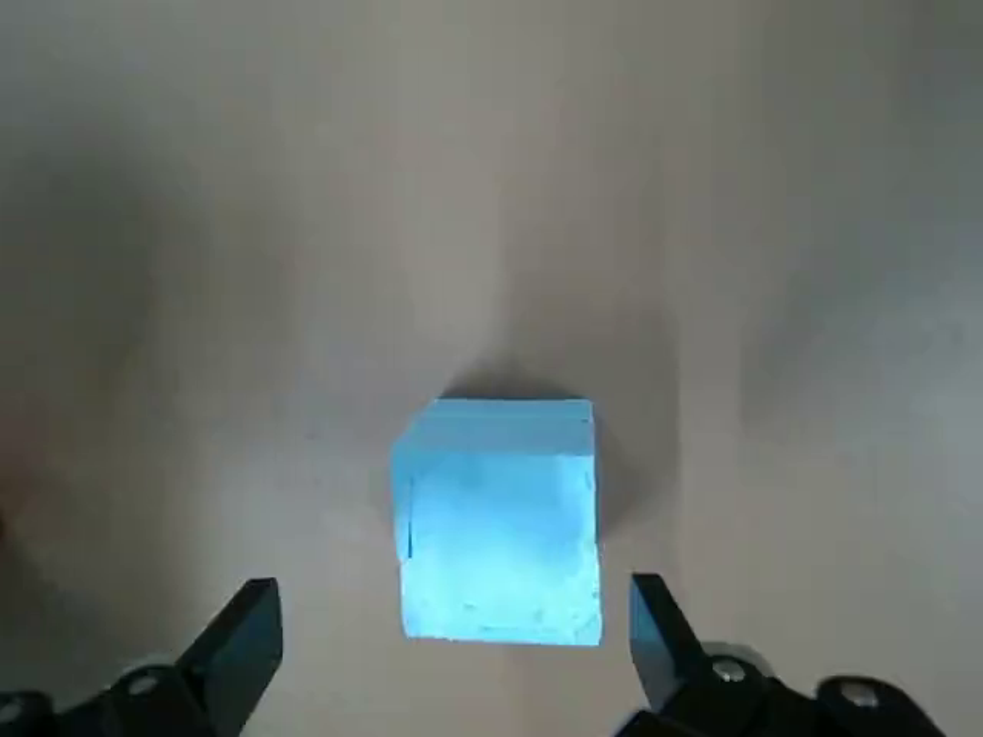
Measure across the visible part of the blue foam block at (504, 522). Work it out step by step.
True span ≈ 5.4 cm
Edge pixels: (393, 522), (596, 522)
Span in pixels = 596 − 393 = 203 px
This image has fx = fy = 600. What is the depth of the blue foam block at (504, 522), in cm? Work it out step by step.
Depth = focal length × true span ÷ span in pixels = 600 × 5.4 ÷ 203 = 16.0 cm
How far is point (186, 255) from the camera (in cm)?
21.8
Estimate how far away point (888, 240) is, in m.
0.190
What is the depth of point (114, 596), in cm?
25.3
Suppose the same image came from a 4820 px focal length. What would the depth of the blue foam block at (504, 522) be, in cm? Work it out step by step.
Depth = focal length × true span ÷ span in pixels = 4820 × 5.4 ÷ 203 = 128.2 cm
